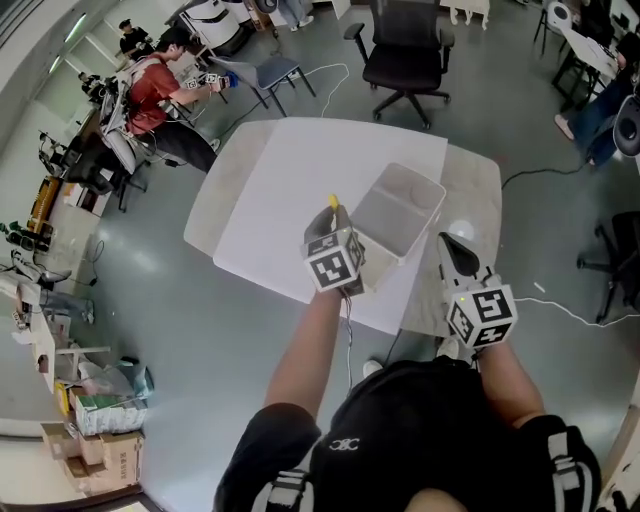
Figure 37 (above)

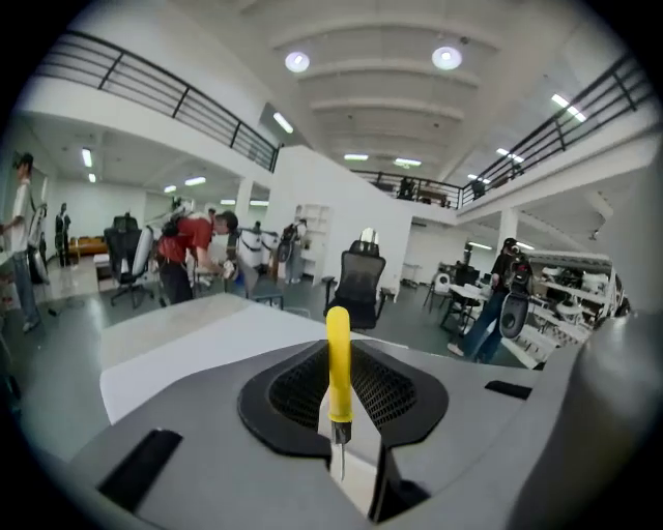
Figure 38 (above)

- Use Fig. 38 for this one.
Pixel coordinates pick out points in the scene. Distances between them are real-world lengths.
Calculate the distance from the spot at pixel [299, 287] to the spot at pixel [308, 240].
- approximately 1.16 metres
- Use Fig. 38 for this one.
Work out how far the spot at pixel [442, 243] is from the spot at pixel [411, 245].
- approximately 1.17 metres
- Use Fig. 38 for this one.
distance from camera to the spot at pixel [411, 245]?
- approximately 5.18 metres
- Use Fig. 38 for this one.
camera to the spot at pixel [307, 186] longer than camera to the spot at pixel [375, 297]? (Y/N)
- Y
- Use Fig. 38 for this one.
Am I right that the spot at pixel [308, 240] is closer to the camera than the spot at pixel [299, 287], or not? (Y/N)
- N
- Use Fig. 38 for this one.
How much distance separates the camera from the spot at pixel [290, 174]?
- approximately 3.61 metres
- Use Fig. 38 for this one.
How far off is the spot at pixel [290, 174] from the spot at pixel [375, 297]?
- approximately 3.67 metres
